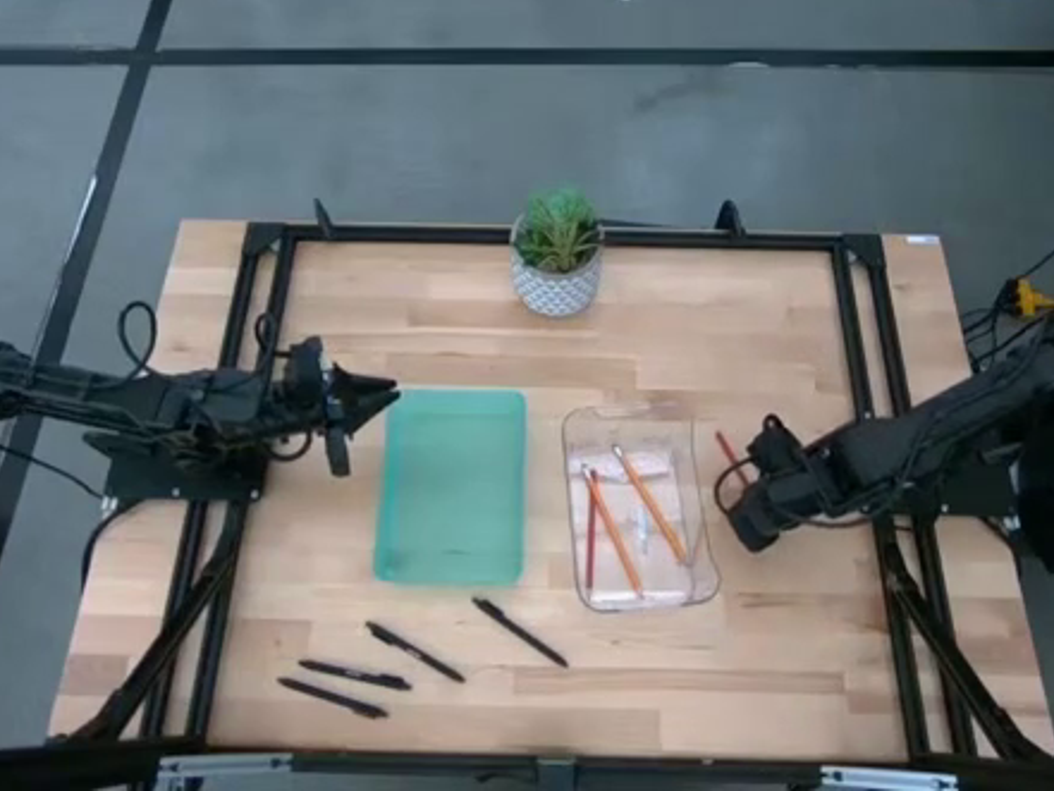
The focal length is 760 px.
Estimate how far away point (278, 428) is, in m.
0.867
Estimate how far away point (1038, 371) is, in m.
0.687
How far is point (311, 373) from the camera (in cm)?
83.4
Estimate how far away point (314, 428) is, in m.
0.888
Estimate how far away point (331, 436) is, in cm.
84.2
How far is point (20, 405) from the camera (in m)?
0.875
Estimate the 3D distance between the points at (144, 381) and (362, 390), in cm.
23.8
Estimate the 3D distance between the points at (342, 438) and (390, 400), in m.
0.096
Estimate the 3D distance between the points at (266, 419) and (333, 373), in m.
0.098
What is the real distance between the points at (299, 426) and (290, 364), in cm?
7.6
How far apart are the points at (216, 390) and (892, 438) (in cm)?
69.2
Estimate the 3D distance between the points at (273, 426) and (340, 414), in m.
0.075
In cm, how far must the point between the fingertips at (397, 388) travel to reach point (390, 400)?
1.9
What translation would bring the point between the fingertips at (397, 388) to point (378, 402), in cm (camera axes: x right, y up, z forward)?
-1.8, -1.6, -2.3
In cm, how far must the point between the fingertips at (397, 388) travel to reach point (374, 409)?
4.0
